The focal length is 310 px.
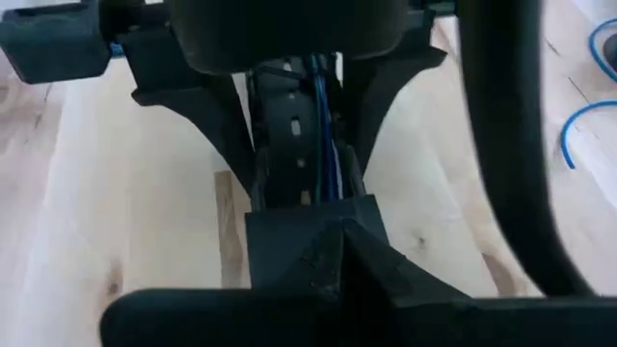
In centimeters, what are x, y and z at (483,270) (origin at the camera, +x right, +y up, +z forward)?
(7.8, -4.3, 13.9)

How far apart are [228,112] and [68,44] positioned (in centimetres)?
5.3

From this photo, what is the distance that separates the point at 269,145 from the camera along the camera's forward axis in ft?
0.428

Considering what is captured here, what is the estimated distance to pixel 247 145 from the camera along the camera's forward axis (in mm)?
134

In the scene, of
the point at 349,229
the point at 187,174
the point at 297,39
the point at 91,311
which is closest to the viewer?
the point at 297,39

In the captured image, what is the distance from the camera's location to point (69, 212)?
5.65 inches

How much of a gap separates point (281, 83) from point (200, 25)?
0.082 meters

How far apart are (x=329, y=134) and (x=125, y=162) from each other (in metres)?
0.104

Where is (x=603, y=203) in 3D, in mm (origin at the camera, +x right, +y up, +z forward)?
(145, -14, 154)

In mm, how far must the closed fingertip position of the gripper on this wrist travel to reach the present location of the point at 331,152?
36

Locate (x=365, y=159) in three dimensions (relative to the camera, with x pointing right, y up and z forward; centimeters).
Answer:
(2.6, 0.7, 14.3)

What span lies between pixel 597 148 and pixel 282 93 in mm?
172

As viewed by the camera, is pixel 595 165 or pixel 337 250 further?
pixel 595 165

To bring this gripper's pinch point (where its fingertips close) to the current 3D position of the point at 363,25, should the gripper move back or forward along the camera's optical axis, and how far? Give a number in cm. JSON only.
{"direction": "back", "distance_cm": 4.8}

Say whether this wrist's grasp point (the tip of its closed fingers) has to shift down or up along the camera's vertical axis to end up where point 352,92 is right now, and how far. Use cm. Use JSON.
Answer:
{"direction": "up", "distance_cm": 5.5}

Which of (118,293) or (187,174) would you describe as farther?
(187,174)

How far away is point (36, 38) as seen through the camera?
0.304 feet

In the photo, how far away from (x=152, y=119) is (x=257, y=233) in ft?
0.341

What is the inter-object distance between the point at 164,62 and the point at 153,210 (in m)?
0.072

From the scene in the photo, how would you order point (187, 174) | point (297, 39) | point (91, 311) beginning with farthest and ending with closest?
point (187, 174), point (91, 311), point (297, 39)

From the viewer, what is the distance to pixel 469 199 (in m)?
0.154

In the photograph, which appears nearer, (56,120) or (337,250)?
(337,250)

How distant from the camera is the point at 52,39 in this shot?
94 millimetres

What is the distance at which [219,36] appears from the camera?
0.061 m

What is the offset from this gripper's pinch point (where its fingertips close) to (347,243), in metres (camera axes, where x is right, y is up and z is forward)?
(0.000, 0.000, -0.024)

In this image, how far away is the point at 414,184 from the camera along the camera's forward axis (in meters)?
0.156

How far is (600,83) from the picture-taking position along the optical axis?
189mm
